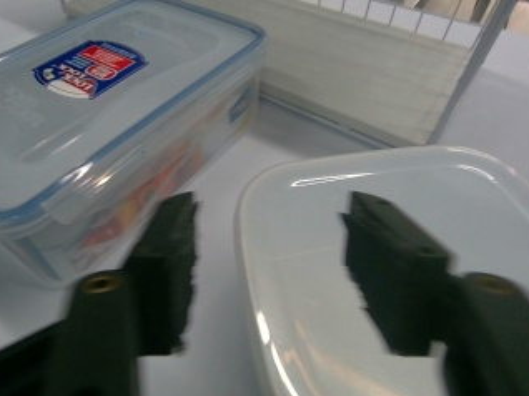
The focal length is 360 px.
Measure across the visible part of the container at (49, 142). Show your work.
Actual size: about 13.2 cm
Edge pixels: (46, 35), (136, 224)
Size in the image = sqrt((136 - 46)^2 + (224 - 35)^2) = 209 px
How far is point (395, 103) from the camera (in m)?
0.266
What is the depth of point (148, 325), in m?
0.073
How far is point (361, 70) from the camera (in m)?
0.295
